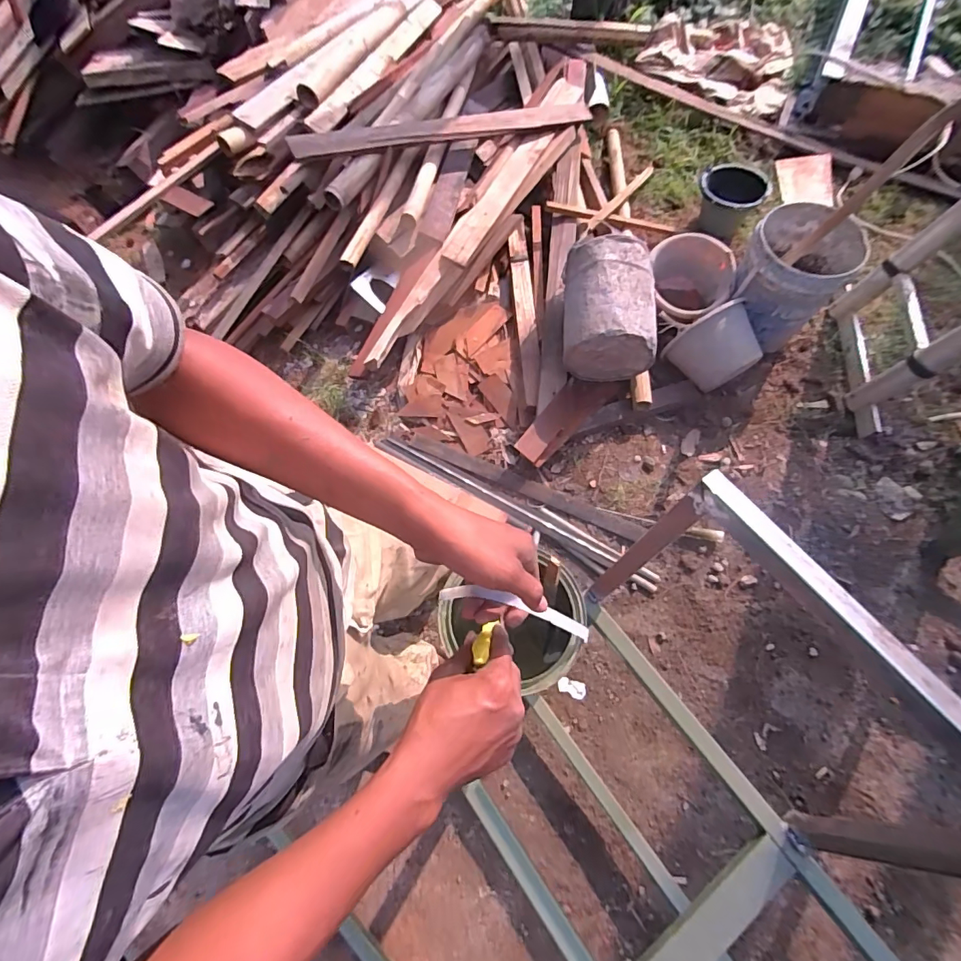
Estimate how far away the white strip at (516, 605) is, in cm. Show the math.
Edge pixels: (443, 589), (588, 629)
True size ≈ 15.3 cm
Apparent size = √((588 - 443)² + (629 - 589)²) = 150 px
Focal length ≈ 460 px
Depth = focal length · true size / apparent size = 460 · 15.3 / 150 = 46.9 cm
